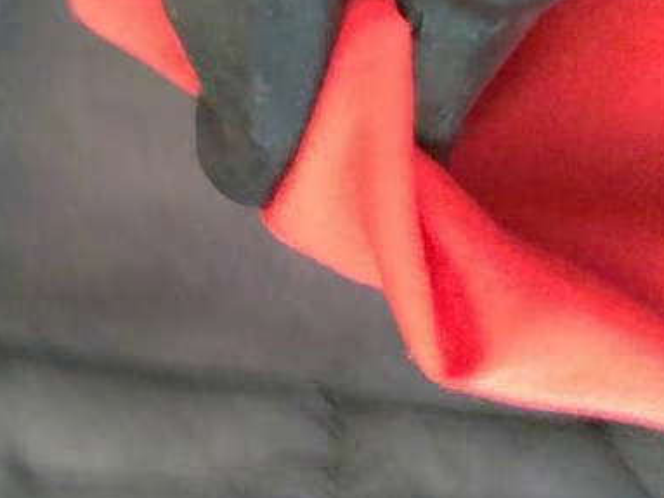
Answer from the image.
Operator: Tell me how far into the scene the surface at (293, 445) sits, measured from the camera. Reply in plain English.
Robot: Maybe 86.0 centimeters.
Operator: How much further away from here is the surface at (373, 393) than the surface at (215, 268)? Reply in plain English.
Robot: 31.5 centimeters behind.
Operator: Which one is less deep in the scene, the surface at (371, 403) or the surface at (640, 117)? Reply in plain English.
Robot: The surface at (640, 117) sits closer.
Operator: Estimate the distance from the camera to the surface at (77, 165). Reply in plain English.
Robot: About 48.3 centimeters from the camera.
Operator: From this vantage point, how far off is the surface at (430, 122)? Reply in plain English.
Robot: Roughly 6.3 centimeters.
Operator: How far off is the surface at (293, 445) from the surface at (373, 393)? Reply in plain English.
Robot: ~12.7 centimeters
